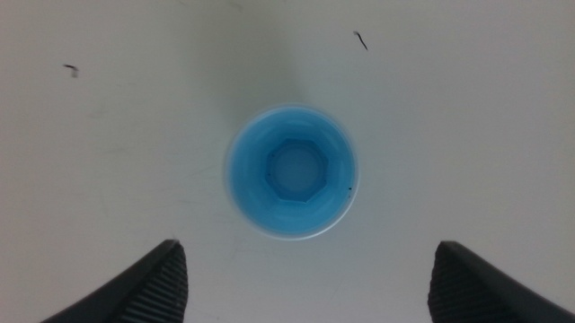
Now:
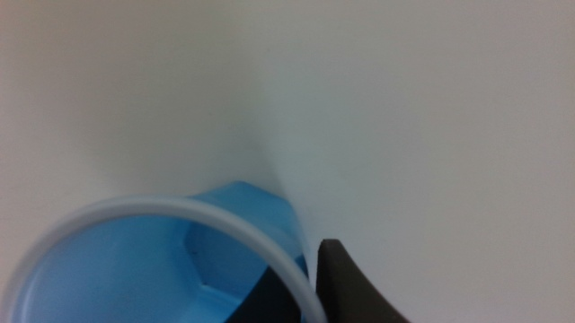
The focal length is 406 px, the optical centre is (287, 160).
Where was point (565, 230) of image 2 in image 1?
[489, 186]
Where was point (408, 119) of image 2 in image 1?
[400, 117]
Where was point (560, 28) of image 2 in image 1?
[485, 73]
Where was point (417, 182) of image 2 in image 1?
[404, 153]
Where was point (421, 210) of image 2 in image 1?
[406, 170]
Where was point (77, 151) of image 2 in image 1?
[210, 122]
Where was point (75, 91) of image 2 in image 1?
[214, 89]
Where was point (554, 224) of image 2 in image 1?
[482, 183]
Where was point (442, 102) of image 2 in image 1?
[420, 109]
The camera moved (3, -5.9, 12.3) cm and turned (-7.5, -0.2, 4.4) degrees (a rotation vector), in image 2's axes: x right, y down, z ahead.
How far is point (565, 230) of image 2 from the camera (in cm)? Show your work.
Match in image 1: (489, 186)
Lens distortion: small
Without the rotation = (489, 186) rotated by (7.5, 0.2, -4.4) degrees = (491, 117)
Shift in y = 117 − 230 = -113 px
Pixels from centre = 117 − 160 = -43 px
Depth = (focal length × move down − pixels from centre × move ahead) ÷ shift = (406 × (-5.9) − (-43) × 12.3) ÷ (-113) = (-2395.4 − (-528.9)) ÷ (-113) = -1866.5 ÷ (-113) = 16.5 cm
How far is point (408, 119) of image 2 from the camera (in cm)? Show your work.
Match in image 1: (400, 117)
Lens distortion: small
Without the rotation = (400, 117) rotated by (7.5, 0.2, -4.4) degrees = (398, 53)
Shift in y = 53 − 119 = -66 px
Pixels from centre = 53 − 160 = -107 px
Depth = (focal length × move down − pixels from centre × move ahead) ÷ shift = (406 × (-5.9) − (-107) × 12.3) ÷ (-66) = (-2395.4 − (-1316.1)) ÷ (-66) = -1079.3 ÷ (-66) = 16.4 cm
